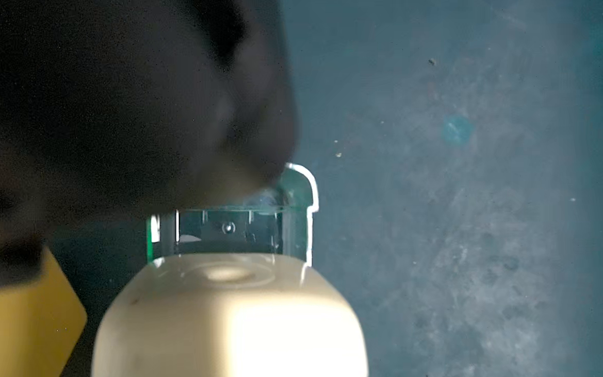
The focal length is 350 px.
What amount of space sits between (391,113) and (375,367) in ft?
0.29

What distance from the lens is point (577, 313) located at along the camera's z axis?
0.451 ft

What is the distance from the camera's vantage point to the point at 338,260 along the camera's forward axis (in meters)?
0.14

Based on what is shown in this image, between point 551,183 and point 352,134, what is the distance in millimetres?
69

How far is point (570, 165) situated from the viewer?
14.0 cm

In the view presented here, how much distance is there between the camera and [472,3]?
14.2cm

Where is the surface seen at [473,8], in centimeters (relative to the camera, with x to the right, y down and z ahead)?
(5.9, -6.0, 14.2)

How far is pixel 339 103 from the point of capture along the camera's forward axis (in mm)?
139

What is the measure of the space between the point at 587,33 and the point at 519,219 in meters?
0.06

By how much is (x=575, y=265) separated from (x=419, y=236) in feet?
0.17

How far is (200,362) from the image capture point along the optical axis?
2.38 inches

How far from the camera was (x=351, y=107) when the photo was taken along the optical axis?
0.14m

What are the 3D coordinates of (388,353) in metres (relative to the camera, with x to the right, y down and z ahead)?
(0.031, 0.058, 0.136)

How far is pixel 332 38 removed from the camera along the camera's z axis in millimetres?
140

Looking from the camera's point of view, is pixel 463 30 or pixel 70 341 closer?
pixel 70 341

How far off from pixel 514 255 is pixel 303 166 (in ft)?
0.26

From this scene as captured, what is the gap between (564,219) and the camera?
5.47 inches

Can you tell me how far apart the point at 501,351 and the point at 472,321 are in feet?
0.04

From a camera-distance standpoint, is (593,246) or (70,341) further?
(593,246)

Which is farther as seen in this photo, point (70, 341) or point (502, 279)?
point (502, 279)

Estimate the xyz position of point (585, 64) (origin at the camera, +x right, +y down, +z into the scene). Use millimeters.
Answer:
(95, -39, 141)
